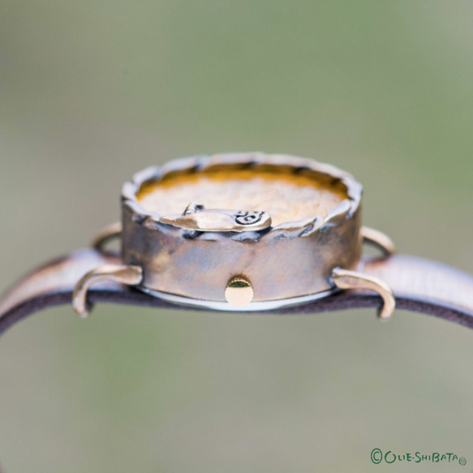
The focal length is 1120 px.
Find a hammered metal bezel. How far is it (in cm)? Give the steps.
Location: (248, 164)
Edges: (126, 182), (362, 191)
Size in pixels = sqrt((362 - 126)^2 + (191 - 182)^2) = 236 px
Real size ≈ 3.2 cm
Distance from the camera = focal length * real size / size in pixels = 1120 * 3.2 / 236 = 15.2 cm
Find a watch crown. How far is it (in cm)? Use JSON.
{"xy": [238, 291], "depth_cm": 13.6}
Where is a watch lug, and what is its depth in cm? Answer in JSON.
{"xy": [103, 276], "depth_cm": 14.0}
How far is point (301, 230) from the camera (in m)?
0.135
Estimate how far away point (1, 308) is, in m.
0.155
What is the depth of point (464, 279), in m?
0.147
